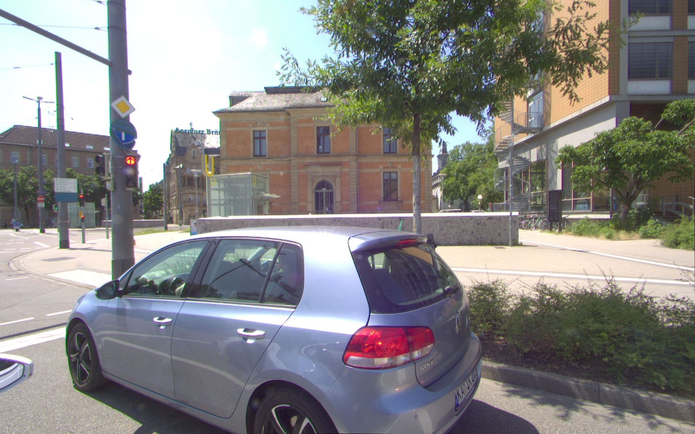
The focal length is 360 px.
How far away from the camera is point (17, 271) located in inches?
456

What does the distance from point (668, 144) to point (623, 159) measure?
1.76m

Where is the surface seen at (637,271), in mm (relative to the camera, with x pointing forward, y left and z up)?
(8476, -6919, -1086)

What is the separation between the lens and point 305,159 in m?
32.7

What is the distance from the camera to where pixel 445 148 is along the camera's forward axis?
5.31m

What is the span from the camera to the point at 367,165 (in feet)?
109

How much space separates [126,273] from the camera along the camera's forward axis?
3014mm

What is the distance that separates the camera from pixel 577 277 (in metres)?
7.75

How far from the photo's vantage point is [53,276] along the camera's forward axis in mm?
10242

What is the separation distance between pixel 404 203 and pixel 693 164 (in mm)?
19905

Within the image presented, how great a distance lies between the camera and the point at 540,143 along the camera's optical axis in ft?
96.0

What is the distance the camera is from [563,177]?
26018 millimetres

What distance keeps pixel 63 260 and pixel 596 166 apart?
1020 inches

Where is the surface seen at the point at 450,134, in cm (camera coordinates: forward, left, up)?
(548, -159, 132)

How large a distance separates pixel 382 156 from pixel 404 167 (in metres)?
2.30

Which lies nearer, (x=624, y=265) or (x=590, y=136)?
(x=624, y=265)

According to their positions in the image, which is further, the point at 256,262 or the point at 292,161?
the point at 292,161

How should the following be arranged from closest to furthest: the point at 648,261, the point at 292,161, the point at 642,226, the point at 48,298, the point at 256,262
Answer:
1. the point at 256,262
2. the point at 48,298
3. the point at 648,261
4. the point at 642,226
5. the point at 292,161

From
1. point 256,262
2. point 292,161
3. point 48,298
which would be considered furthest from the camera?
point 292,161

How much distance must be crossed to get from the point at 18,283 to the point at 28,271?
2.75 m

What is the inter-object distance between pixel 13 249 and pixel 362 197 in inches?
955

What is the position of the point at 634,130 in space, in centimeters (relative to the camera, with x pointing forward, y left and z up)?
(1867, -1507, 474)

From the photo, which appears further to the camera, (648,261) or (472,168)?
(472,168)
